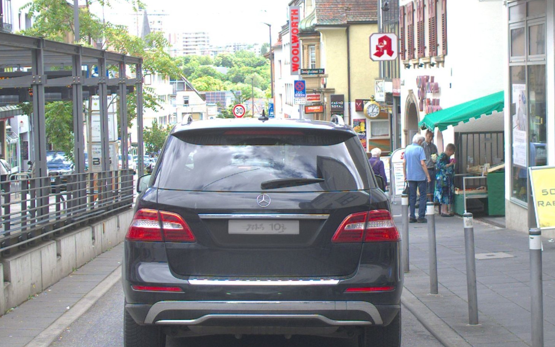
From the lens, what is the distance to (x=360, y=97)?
211 feet

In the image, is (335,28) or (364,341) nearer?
(364,341)

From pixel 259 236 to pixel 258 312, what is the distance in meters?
0.47

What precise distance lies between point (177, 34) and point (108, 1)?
85.1 inches

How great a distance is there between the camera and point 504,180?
26.0m

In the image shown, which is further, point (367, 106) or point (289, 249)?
point (367, 106)

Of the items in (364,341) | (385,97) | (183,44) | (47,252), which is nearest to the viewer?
(364,341)

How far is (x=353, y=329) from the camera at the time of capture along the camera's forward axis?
813 cm

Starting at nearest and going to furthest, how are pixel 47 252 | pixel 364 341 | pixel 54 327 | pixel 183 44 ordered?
pixel 364 341, pixel 54 327, pixel 47 252, pixel 183 44

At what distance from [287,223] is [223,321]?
0.73m

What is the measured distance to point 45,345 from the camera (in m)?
10.00

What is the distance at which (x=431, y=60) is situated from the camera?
33626 millimetres

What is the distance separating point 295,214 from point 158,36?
80.9ft

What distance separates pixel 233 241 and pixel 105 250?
10131 millimetres

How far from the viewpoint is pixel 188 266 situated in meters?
8.16

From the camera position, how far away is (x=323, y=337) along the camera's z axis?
834cm

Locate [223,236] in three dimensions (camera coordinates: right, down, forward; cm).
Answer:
(-34, 39, 813)

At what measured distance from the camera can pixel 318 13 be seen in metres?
71.7

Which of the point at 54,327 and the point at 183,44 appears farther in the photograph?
the point at 183,44

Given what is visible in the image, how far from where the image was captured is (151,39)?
29120 mm

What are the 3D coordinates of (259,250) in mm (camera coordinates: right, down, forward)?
(-113, 479, 8095)

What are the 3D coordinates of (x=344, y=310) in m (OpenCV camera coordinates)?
(0.41, 0.84, 8.07)

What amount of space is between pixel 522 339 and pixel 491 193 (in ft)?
55.6
